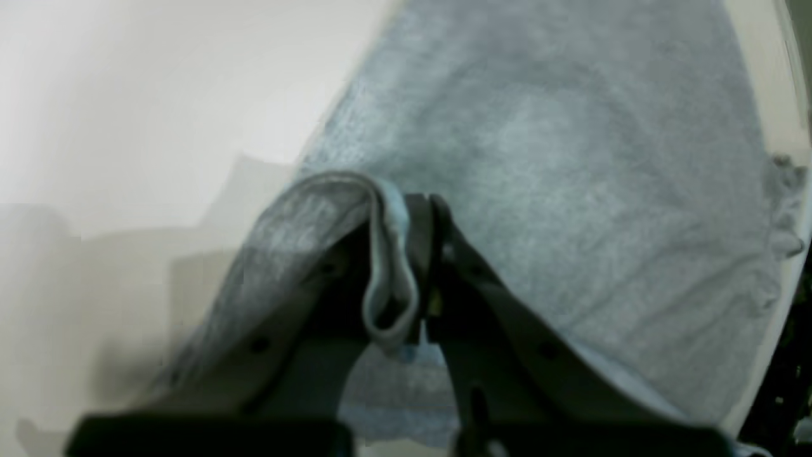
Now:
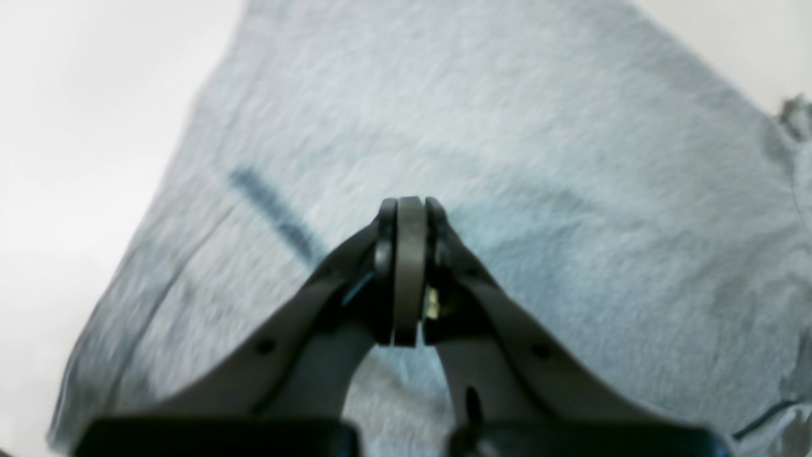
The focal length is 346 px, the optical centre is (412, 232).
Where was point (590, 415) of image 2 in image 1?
on the gripper
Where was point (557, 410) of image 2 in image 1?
on the gripper
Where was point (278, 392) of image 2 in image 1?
on the gripper
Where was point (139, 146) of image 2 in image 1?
out of view
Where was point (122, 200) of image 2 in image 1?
out of view
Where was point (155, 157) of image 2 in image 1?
out of view
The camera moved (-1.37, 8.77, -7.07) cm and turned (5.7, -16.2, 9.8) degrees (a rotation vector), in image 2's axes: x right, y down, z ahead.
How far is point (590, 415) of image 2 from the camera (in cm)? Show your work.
In image 1: it moves with the camera, so can't triangulate
Depth: about 5.1 cm
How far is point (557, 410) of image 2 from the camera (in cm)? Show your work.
In image 1: it moves with the camera, so can't triangulate
Depth: about 5.2 cm
